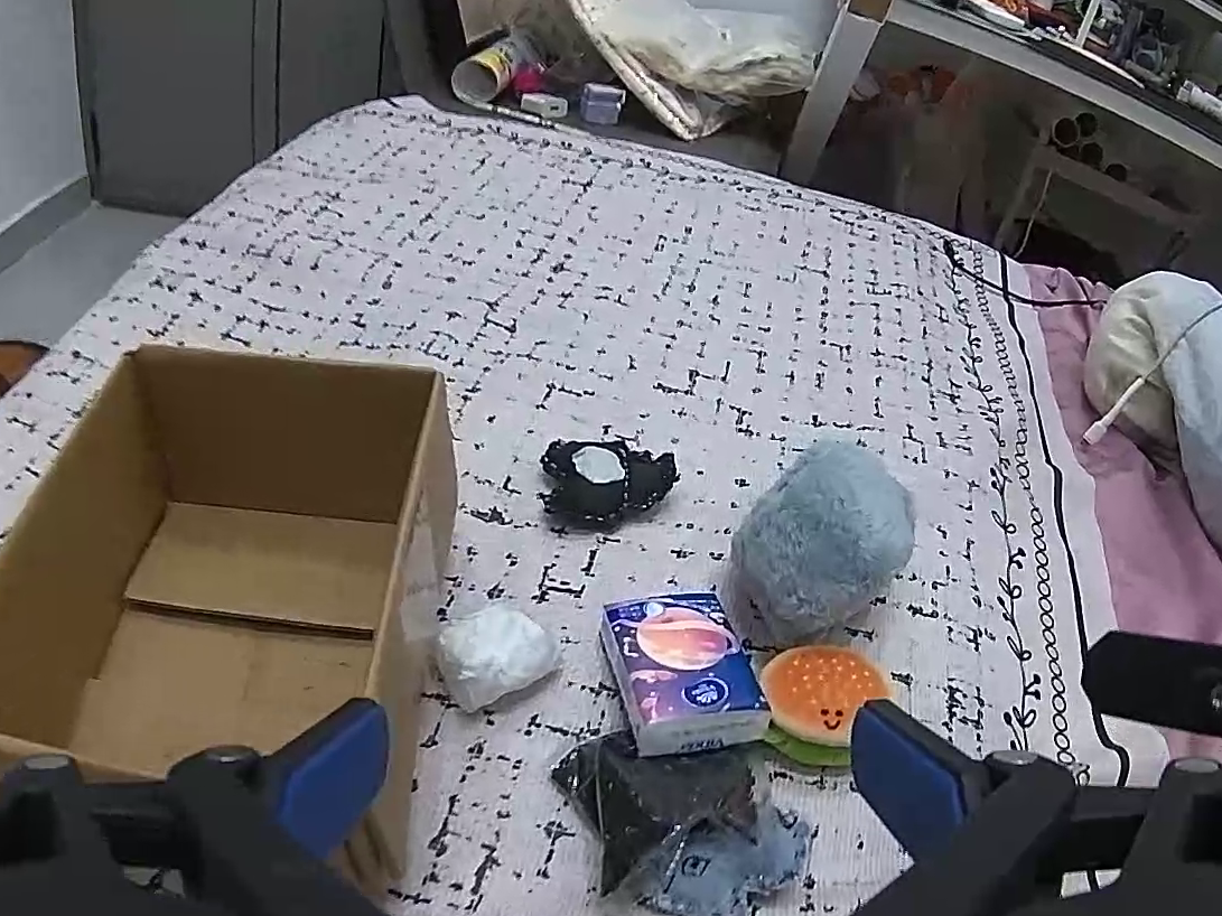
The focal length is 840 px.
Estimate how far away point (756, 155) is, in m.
0.906
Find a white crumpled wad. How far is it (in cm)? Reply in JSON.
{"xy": [497, 654], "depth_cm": 31.4}
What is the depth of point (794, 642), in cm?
33.5
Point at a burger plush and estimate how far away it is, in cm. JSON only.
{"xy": [828, 701], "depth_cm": 30.8}
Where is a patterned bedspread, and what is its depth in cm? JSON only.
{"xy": [688, 280], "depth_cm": 58.6}
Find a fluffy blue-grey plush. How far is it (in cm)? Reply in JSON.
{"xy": [817, 544], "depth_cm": 31.9}
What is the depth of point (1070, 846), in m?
0.081
